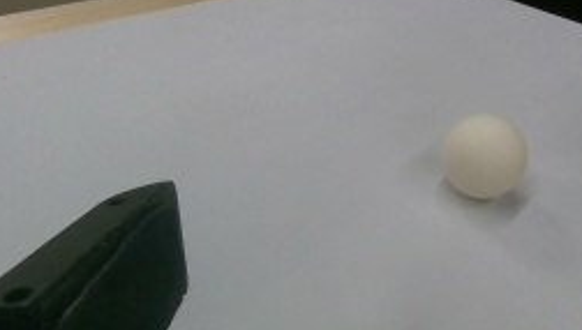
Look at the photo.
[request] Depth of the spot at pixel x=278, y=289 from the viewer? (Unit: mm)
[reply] About 194 millimetres.
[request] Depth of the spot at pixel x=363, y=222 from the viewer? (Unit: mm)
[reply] About 222 millimetres.
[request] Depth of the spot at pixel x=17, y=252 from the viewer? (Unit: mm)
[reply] About 210 millimetres.
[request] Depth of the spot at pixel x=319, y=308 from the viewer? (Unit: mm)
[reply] About 186 millimetres.
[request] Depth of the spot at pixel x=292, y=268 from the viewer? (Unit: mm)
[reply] About 202 millimetres.
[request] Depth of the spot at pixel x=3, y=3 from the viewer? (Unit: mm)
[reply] About 1402 millimetres.
